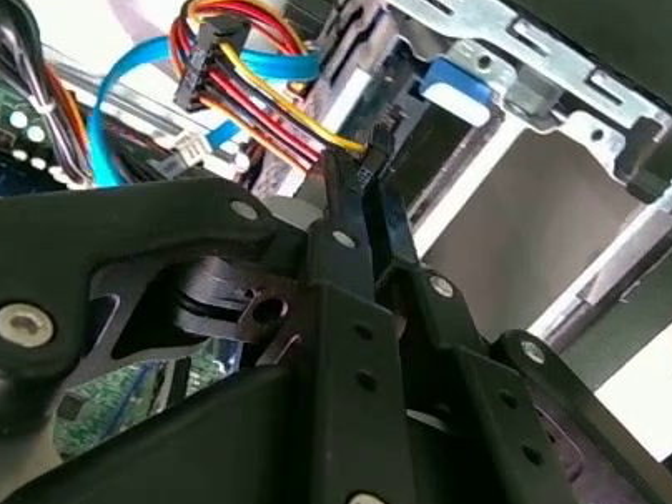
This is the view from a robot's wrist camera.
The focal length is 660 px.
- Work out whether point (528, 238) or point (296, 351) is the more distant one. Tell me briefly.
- It's point (528, 238).
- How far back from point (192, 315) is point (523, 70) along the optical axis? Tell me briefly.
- By about 5.2 centimeters.
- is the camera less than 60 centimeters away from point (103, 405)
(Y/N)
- Y
